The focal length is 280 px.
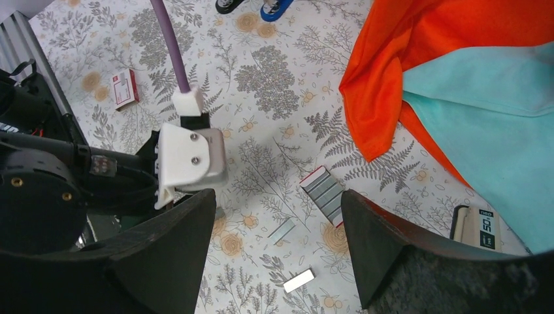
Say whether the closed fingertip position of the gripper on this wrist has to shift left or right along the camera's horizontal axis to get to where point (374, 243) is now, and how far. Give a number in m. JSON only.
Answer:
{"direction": "right", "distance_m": 0.034}

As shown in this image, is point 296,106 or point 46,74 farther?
point 46,74

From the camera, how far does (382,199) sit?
0.34 m

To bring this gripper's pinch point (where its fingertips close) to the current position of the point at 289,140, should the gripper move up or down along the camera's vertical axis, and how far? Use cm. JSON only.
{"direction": "up", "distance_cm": 4.6}

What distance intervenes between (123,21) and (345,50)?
0.42 m

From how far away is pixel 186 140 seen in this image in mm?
206

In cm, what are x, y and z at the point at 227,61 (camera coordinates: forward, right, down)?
(45.4, -8.5, -15.9)

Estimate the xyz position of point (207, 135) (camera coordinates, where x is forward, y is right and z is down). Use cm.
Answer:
(21.1, -5.4, -1.8)

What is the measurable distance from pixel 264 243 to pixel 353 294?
0.12m

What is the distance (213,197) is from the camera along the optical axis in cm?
14.7

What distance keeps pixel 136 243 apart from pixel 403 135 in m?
0.35

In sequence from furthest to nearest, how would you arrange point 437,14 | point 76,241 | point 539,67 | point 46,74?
point 46,74, point 437,14, point 539,67, point 76,241

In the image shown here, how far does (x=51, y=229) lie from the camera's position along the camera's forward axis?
0.493 feet

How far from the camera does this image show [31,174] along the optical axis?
13.9 cm

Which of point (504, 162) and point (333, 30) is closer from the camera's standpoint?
point (504, 162)

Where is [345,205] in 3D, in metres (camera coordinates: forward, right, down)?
(0.142, 0.033, 0.023)

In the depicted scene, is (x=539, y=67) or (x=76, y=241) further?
(x=539, y=67)

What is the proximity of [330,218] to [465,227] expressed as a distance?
14.5cm

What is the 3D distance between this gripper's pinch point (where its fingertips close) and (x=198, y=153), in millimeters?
82

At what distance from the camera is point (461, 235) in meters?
0.31

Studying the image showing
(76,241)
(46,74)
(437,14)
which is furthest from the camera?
(46,74)

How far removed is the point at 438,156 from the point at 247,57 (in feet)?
1.01

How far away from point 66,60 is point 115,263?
642mm

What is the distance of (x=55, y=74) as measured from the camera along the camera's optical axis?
1.743ft

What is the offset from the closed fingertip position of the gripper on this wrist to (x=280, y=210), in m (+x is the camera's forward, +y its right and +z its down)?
(0.219, 0.002, 0.048)

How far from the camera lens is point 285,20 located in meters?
0.45

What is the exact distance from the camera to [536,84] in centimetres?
28.5
